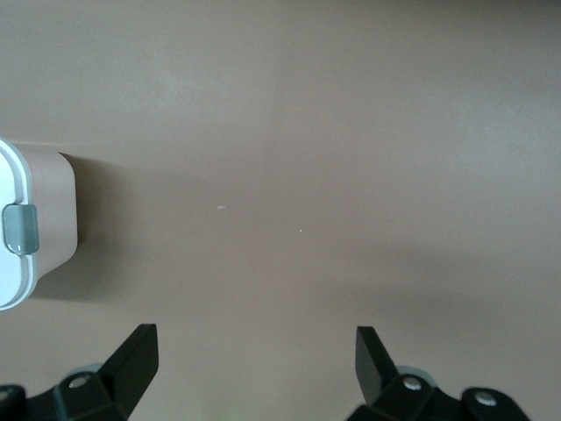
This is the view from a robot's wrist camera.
<question>Horizontal and vertical move so the jaws point at the lid? A rough figure will do.</question>
<answer>Left: 13 inches, then up: 1 inch</answer>
<question>How far does the arm still need to advance before the fingertips are even with the lid? A rough figure will do.</question>
<answer>10 inches</answer>
